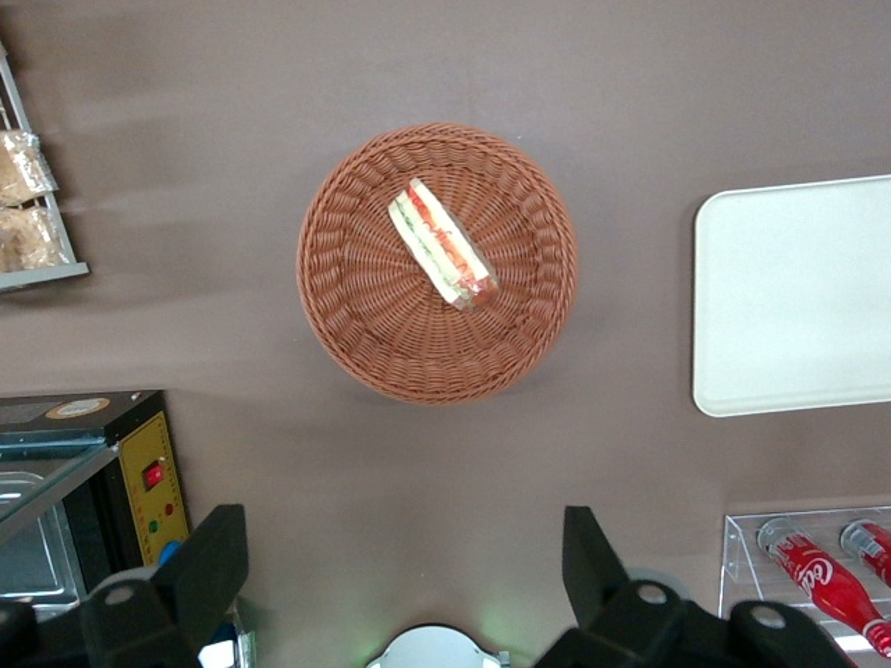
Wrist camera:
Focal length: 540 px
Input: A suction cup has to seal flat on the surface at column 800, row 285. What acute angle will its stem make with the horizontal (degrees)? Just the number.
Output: 90
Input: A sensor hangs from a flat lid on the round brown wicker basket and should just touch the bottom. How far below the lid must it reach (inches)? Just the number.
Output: 2
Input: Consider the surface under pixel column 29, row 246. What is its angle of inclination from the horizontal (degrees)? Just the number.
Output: 17
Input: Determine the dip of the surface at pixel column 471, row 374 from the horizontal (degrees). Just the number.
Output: 52
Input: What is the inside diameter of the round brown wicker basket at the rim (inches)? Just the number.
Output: 11
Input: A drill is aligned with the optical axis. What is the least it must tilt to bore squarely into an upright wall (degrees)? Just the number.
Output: 76
